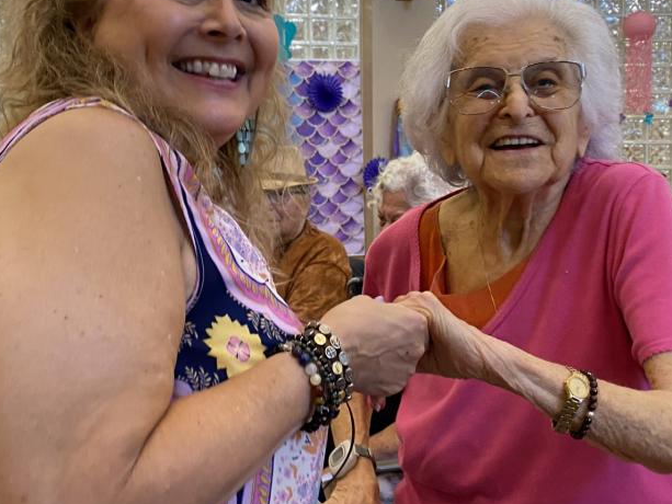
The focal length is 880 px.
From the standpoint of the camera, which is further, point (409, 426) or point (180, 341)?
point (409, 426)

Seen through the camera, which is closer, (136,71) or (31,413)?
(31,413)

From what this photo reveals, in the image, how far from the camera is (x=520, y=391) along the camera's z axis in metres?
1.03

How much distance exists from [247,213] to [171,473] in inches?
19.7

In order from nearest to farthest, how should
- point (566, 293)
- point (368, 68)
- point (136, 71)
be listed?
point (136, 71) < point (566, 293) < point (368, 68)

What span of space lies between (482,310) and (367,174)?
628 centimetres

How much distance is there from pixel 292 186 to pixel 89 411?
8.42ft

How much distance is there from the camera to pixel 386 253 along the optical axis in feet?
5.09

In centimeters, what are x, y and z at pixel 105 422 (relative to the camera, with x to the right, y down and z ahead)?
(-17, 13, 65)

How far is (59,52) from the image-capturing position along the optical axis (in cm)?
93

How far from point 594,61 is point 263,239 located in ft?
1.97

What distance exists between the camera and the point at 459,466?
1.28 meters

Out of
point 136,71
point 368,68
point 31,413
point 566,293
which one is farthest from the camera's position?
point 368,68

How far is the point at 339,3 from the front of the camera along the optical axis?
7.77 m

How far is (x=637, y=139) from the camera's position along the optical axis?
832 cm

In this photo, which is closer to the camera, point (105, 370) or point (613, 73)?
point (105, 370)

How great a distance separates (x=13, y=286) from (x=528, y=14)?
0.96m

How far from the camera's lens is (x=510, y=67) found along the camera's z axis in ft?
4.39

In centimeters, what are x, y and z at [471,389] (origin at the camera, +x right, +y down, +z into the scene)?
(19, 19, 128)

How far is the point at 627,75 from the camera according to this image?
8248 mm

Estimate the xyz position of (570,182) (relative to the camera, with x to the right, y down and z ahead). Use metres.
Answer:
(0.35, -0.10, 1.33)

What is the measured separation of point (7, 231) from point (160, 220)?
126 millimetres

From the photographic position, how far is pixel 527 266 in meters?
1.27
